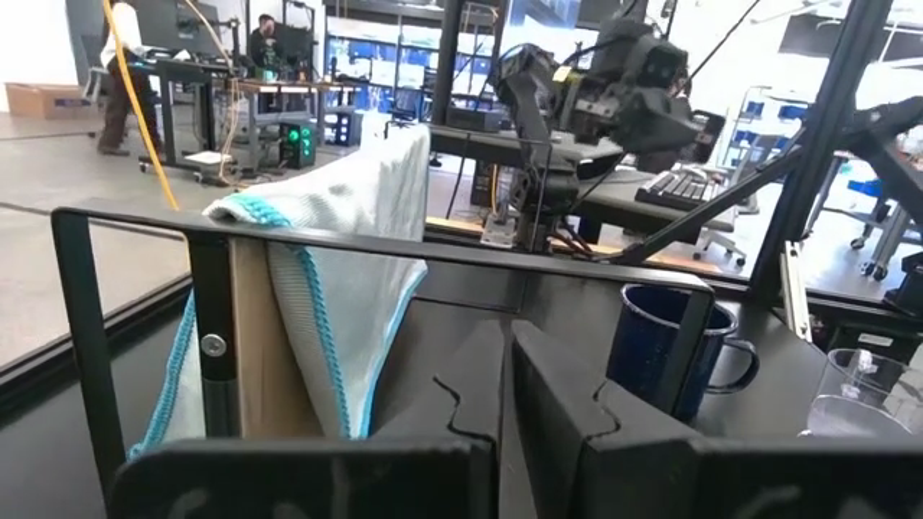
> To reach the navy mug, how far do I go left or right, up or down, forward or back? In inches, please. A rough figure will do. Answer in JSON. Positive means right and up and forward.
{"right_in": 6, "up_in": -6, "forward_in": 10}
